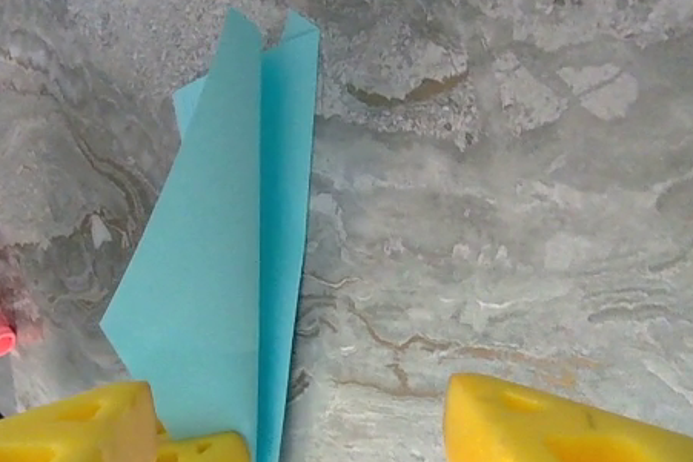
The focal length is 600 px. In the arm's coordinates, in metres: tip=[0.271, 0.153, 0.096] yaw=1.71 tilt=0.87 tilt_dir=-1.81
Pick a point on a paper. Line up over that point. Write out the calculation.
Paper: at (197, 321)
Spot straight below the gripper: (541, 284)
Error right in the picture ≈ -0.098 m
Error up in the picture ≈ -0.027 m
Picture right, in the arm's axes = (cos(yaw), sin(yaw)) = (cos(1.71), sin(1.71)) = (-0.139, 0.990)
Picture up, in the arm's axes = (-sin(yaw), cos(yaw)) = (-0.990, -0.139)
Move = error right × picture right + error up × picture up = -0.098 × (-0.139, 0.990) + (-0.027) × (-0.990, -0.139) = (0.040, -0.093) m
Target = tip + move = (0.271, 0.153) + (0.040, -0.093) = (0.311, 0.060) m
Length of the move = √(0.040² + (-0.093)²) = 0.101 m
Already lined up (within 0.02 m)? 0.101 ≥ 0.02, so no
